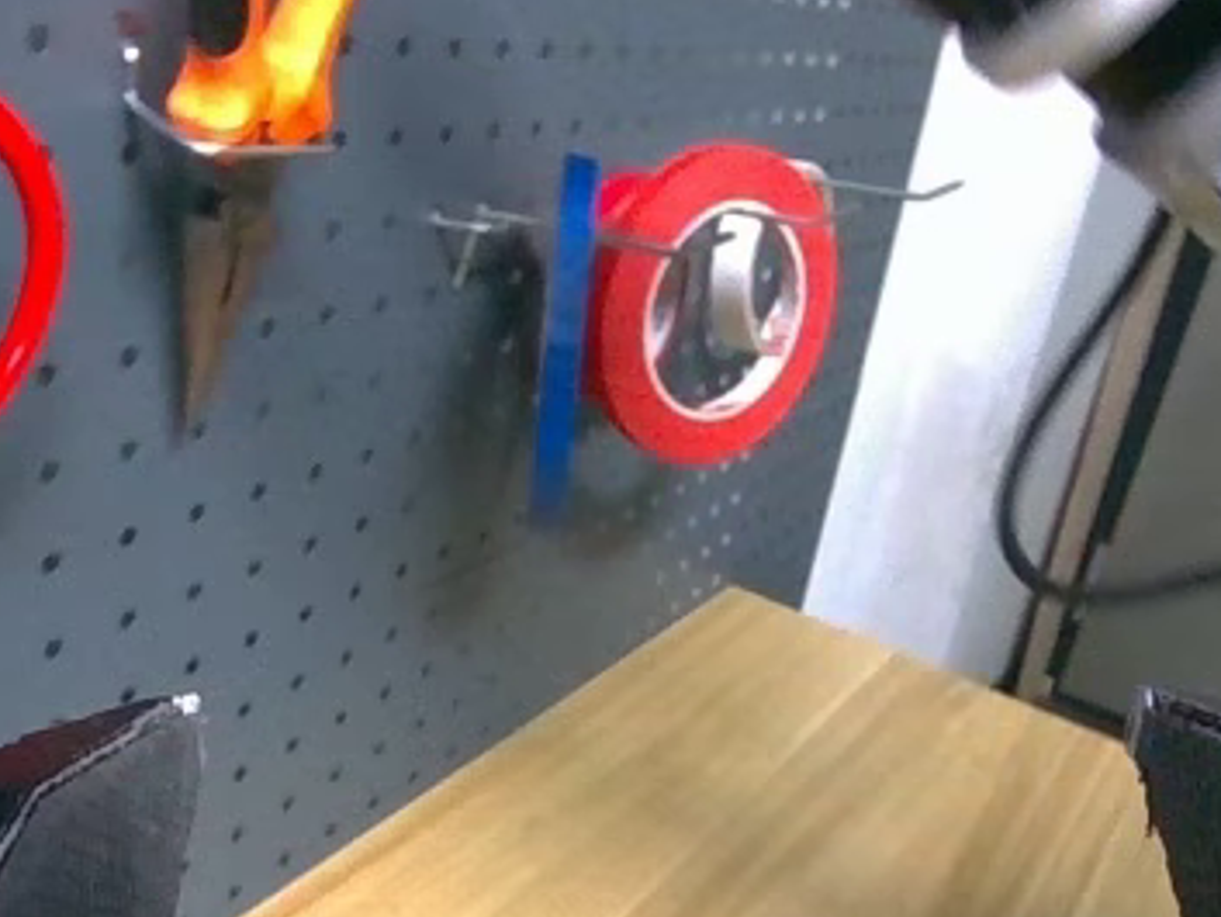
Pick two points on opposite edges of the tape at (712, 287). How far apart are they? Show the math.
Real span ~ 11.6 cm
Opposite edges: (712, 147), (712, 461)
Span in pixels = 461 - 147 = 314 px
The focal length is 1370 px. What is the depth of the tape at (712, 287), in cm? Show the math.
Depth = focal length * real span / span in pixels = 1370 * 11.6 / 314 = 50.6 cm
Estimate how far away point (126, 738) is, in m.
0.09
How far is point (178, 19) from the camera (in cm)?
29.3
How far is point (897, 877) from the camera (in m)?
0.53
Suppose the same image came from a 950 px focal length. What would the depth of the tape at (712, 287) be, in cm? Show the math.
Depth = focal length * real span / span in pixels = 950 * 11.6 / 314 = 35.1 cm
